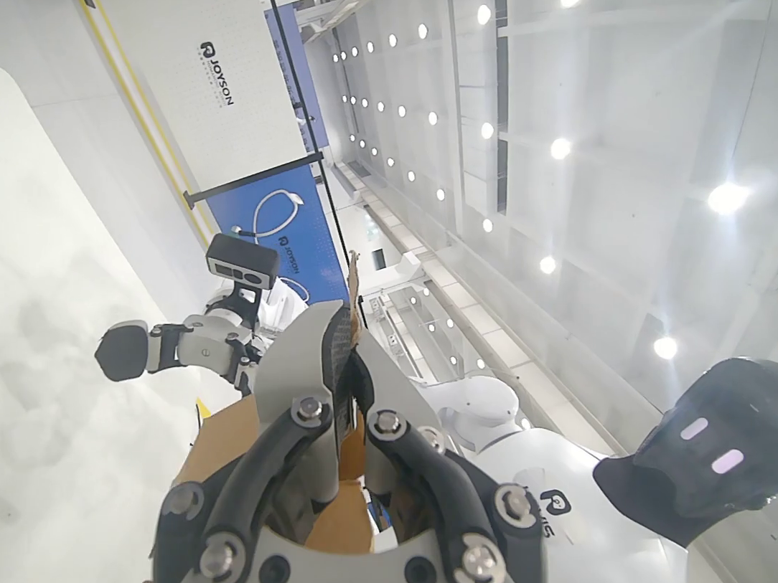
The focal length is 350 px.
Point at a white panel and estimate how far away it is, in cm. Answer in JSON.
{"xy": [199, 77], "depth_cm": 234.6}
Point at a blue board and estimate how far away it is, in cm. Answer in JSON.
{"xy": [237, 214], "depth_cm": 297.2}
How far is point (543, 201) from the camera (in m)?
4.354
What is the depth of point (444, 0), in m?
4.429
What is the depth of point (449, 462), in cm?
7.8
